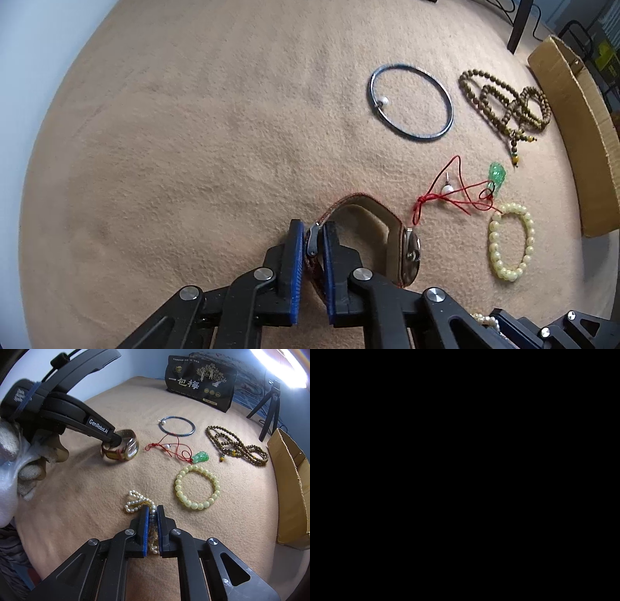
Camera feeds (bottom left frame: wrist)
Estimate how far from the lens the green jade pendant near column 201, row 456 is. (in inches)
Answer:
~6.4 in
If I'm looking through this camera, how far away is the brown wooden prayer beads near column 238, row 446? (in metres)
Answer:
~0.177 m
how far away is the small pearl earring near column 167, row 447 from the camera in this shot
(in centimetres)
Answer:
~17.5 cm
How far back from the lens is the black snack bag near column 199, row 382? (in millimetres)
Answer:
~255 mm
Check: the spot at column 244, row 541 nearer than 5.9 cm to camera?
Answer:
No
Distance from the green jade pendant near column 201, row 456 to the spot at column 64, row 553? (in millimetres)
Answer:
~233 mm
